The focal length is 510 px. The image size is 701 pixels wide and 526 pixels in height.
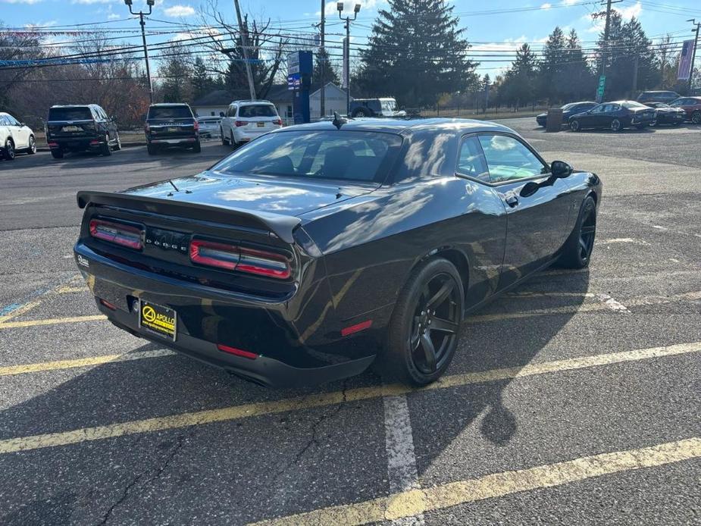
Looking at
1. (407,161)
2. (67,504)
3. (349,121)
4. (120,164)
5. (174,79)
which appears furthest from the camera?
(174,79)

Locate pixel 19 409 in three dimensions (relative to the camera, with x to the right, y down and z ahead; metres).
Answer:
(-1.81, 0.80, 2.80)

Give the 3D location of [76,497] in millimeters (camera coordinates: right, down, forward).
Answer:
(-1152, 985, 2156)

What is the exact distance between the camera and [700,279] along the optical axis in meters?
4.88

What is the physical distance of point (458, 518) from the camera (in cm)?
205

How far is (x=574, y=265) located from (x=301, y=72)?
19482 millimetres

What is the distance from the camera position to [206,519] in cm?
204

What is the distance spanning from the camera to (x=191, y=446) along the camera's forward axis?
8.18 ft

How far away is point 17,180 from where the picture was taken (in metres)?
12.9

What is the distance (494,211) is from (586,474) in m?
1.67

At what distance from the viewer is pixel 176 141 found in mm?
18531

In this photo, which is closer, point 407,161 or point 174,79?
point 407,161

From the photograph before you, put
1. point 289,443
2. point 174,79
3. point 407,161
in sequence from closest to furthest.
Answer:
point 289,443 < point 407,161 < point 174,79

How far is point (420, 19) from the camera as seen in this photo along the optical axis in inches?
2345

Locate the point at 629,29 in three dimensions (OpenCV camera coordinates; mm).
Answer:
(41811, -35051, 77000)

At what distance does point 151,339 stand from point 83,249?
0.75m

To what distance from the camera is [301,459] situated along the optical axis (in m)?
2.40

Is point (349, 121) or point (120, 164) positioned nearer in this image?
point (349, 121)

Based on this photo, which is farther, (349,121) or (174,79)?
(174,79)

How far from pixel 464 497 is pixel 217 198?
5.93 feet

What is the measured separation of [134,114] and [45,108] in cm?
719

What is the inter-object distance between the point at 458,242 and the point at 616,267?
305 cm

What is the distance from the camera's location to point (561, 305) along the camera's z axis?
427 cm
